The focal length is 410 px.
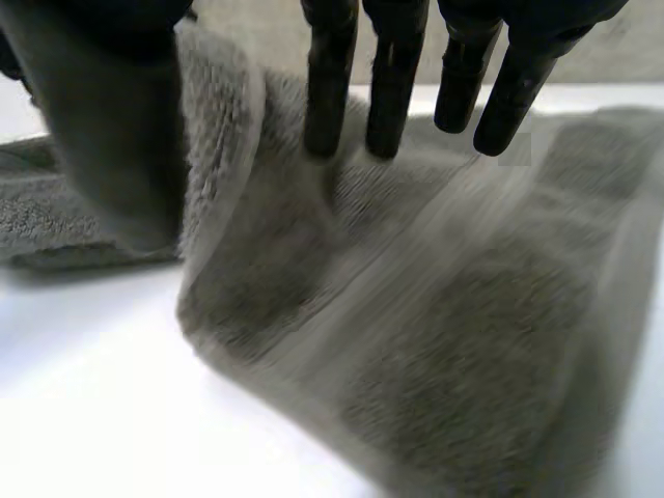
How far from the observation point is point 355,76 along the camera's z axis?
29.82 inches

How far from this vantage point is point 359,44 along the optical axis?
0.72 m

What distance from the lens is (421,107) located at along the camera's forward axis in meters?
0.60
